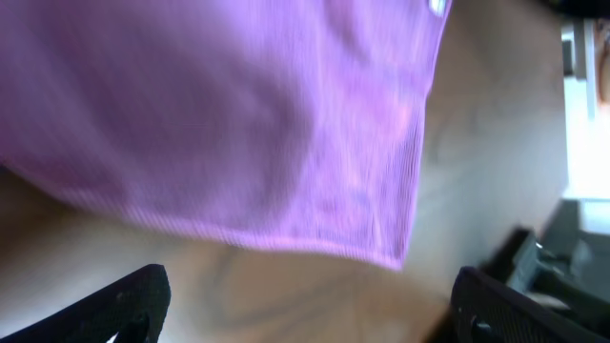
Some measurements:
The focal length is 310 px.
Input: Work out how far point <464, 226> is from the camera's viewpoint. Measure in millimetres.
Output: roughly 337 mm
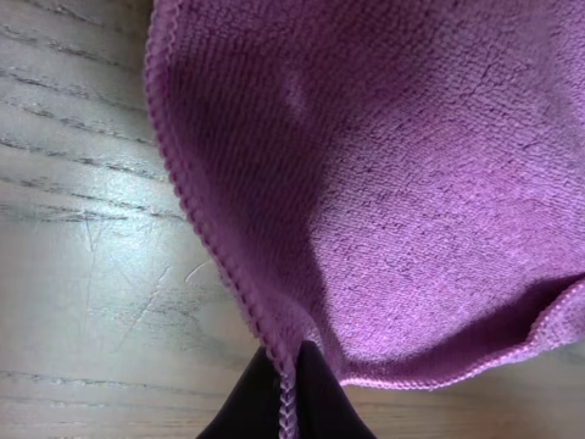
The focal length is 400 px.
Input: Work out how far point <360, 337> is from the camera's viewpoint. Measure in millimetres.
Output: roughly 142 mm
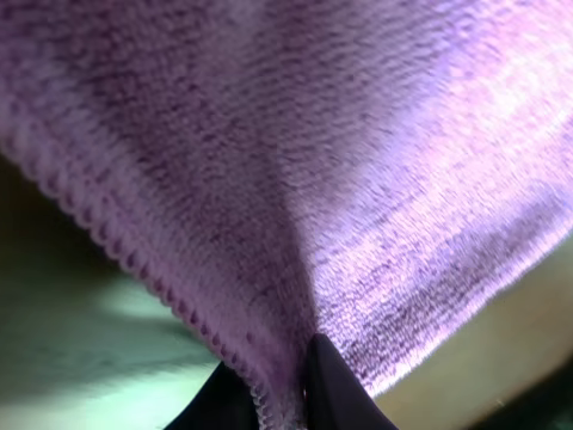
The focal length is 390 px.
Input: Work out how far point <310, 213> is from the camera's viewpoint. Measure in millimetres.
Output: roughly 91 mm
